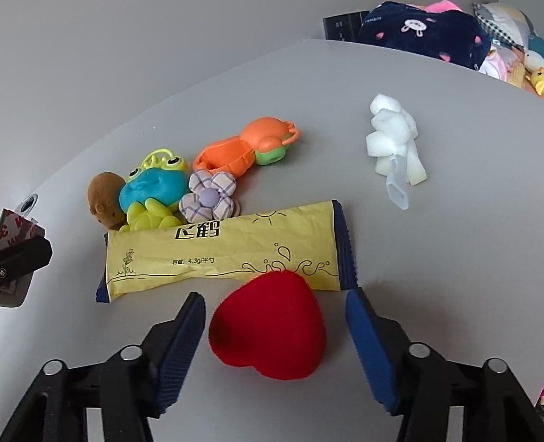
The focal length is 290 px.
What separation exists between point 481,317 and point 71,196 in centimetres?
36.0

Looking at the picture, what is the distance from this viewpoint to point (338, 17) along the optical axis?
1.619ft

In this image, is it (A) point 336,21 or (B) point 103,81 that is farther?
(A) point 336,21

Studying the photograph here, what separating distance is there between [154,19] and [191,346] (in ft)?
1.356

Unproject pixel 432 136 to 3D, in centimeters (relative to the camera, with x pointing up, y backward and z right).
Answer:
(7.0, -19.9, 13.1)

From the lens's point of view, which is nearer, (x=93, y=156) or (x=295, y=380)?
(x=295, y=380)

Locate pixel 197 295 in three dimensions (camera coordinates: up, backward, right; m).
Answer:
(-0.029, -0.106, -0.029)

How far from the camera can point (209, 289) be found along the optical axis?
0.477 feet

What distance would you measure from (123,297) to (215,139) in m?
0.163

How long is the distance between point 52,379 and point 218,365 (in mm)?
77

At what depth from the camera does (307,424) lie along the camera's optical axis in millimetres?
92

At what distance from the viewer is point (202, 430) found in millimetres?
96

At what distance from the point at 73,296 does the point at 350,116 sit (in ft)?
0.878

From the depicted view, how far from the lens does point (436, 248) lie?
134 mm

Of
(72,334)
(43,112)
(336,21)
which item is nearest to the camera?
(72,334)

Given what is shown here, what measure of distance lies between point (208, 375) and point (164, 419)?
3.2 cm

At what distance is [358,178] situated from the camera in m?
0.180

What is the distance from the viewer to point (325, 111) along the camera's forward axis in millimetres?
251

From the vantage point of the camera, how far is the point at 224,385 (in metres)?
0.110

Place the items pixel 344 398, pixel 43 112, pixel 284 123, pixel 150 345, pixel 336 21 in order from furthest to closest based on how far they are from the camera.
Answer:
pixel 336 21 > pixel 43 112 > pixel 284 123 > pixel 344 398 > pixel 150 345

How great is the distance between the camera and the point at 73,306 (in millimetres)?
153

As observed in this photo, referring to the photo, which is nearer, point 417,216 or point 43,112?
point 417,216

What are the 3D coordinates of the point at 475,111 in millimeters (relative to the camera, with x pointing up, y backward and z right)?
(111, -217, 203)
